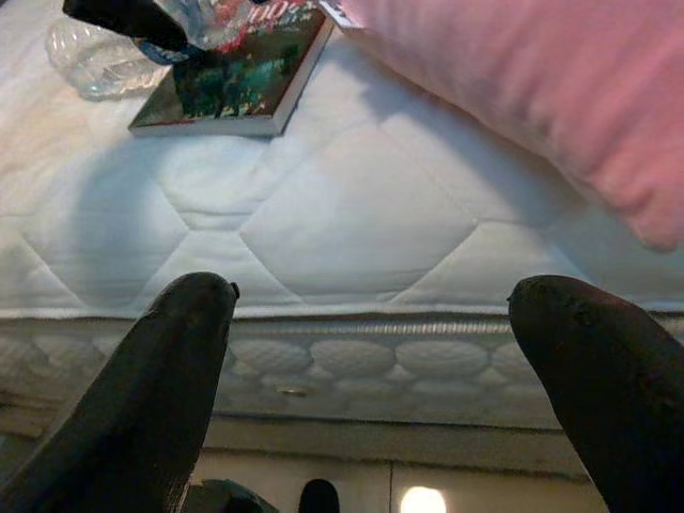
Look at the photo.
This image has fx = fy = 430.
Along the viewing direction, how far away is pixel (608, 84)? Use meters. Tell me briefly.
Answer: 0.145m or so.
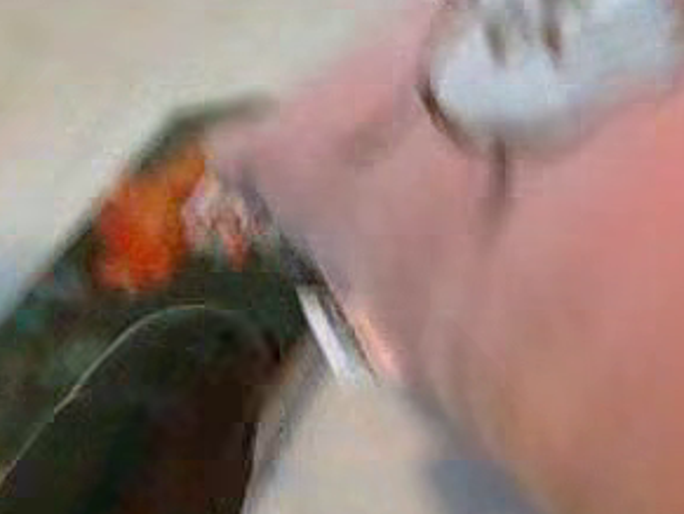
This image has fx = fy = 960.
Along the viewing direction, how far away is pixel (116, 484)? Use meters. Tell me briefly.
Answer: 0.071m or so.
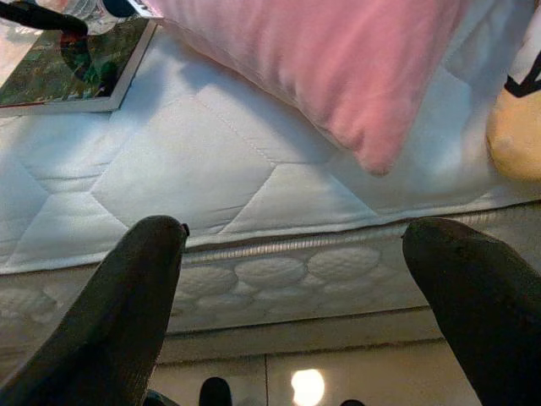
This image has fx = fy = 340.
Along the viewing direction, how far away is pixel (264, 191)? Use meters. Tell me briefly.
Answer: 0.254m or so.
